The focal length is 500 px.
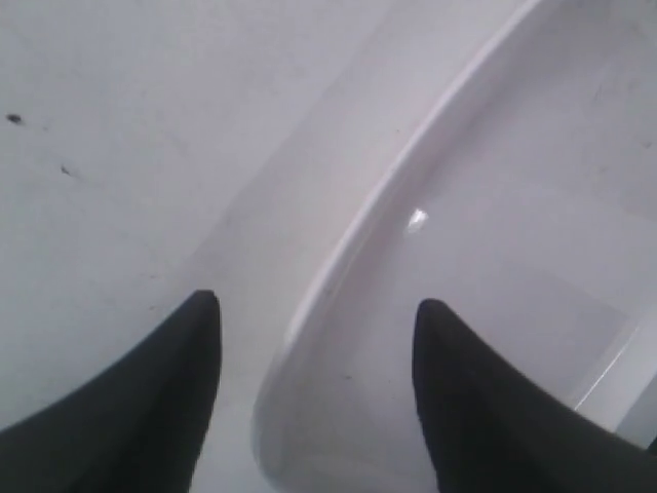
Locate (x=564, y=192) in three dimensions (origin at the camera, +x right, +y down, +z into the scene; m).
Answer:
(0.105, -0.013, 0.226)

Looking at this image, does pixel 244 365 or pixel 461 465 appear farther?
pixel 244 365

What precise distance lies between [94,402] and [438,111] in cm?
14.4

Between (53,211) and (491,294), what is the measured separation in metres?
0.172

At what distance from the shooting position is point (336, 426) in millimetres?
201

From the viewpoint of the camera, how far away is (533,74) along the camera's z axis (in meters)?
0.197

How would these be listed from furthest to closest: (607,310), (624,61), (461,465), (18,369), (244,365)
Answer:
(607,310) > (624,61) > (244,365) > (18,369) > (461,465)

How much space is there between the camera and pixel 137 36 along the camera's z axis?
5.12 inches

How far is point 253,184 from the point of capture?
0.513 feet

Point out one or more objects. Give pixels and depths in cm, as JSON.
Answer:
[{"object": "white plate", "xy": [493, 205], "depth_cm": 20.7}]

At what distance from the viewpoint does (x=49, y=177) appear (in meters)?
0.130

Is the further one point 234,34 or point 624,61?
point 624,61

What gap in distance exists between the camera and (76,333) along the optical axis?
0.145 meters

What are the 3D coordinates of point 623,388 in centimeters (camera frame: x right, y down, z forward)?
(17.3, 9.7, 30.0)

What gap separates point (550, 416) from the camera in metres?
0.082

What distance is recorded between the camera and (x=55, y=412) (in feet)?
0.246

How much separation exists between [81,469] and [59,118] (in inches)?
3.71

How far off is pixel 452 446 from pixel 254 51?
4.49 inches
